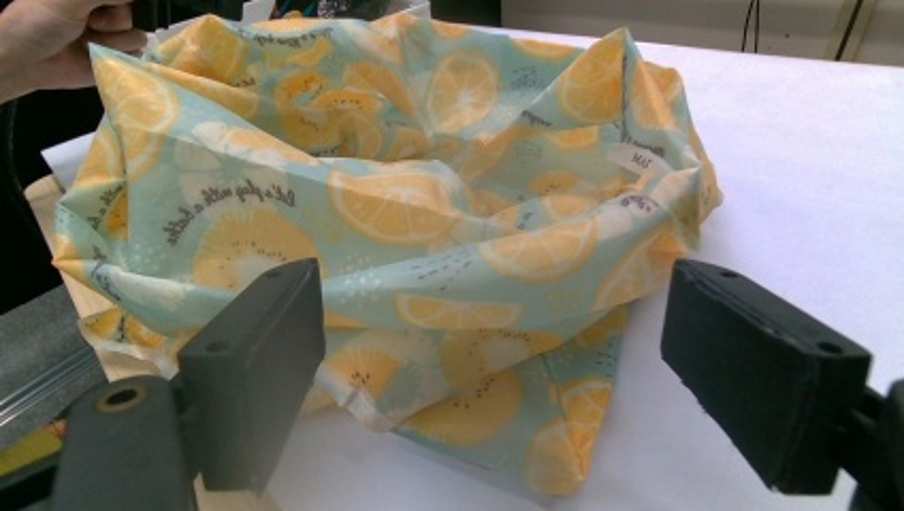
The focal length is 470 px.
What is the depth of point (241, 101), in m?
0.255
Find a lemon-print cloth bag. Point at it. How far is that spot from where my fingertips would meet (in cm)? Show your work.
Where the fingertips would meet: pixel (487, 281), depth ~ 11.2 cm
Lemon-print cloth bag: pixel (463, 160), depth ~ 28.7 cm
Ahead = object depth - fingertip depth = 28.7 - 11.2 = 17.5 cm
Right of the fingertips ~ -0.1 cm
Down from the fingertips ~ -6.5 cm
Total distance = sqrt(ahead**2 + right**2 + down**2) = sqrt(17.5**2 + (-0.1)**2 + (-6.5)**2) = 18.7 cm
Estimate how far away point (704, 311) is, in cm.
8.5
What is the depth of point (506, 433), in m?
0.171
